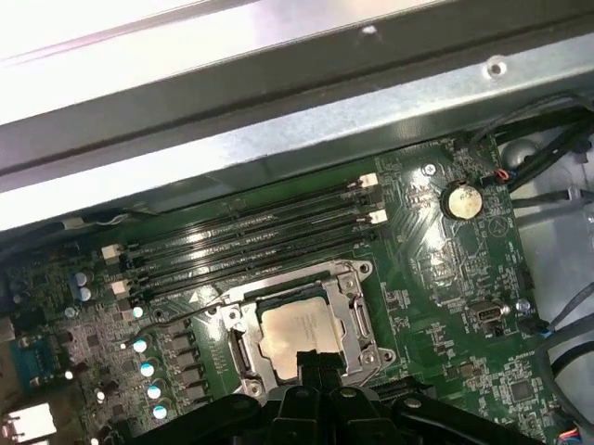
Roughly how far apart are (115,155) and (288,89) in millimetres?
35

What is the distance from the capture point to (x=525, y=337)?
0.740ft

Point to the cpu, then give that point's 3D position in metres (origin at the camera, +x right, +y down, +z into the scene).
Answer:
(290, 332), at (-0.004, 0.062, 0.215)

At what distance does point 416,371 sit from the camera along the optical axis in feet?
0.739

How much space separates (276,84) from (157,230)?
17.3cm

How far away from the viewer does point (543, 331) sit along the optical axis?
0.206 meters

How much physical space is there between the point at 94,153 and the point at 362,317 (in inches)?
7.07

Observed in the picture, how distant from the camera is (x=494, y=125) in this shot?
187 millimetres

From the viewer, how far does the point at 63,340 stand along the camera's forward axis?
221mm

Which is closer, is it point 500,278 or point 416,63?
point 416,63

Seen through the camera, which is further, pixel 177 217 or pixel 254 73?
pixel 177 217

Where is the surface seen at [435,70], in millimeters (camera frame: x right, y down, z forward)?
(26, -30, 69)

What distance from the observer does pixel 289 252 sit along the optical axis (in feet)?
0.720

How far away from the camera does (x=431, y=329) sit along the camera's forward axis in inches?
8.83

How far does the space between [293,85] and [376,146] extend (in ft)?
0.456

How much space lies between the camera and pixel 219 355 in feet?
0.732

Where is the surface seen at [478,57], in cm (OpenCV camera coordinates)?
(3.5, -3.2, 6.9)

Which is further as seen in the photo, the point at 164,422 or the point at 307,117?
the point at 164,422
